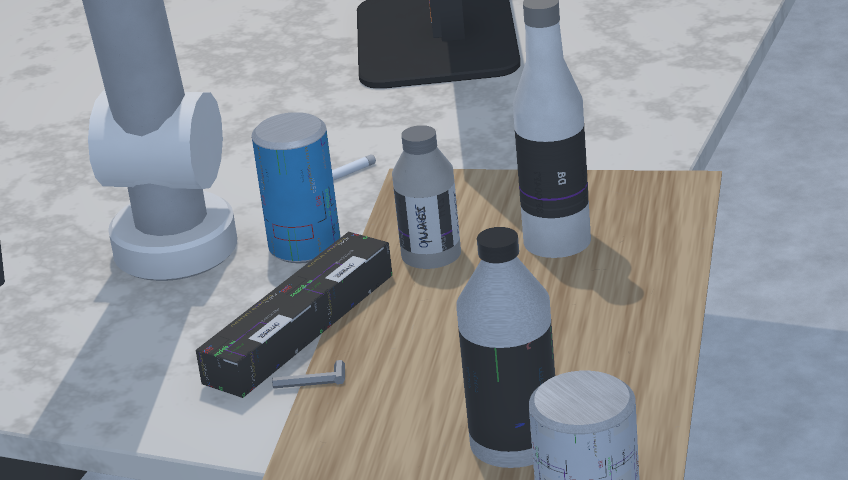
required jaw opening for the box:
0.2 ft
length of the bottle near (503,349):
0.6 ft
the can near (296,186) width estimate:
0.2 ft
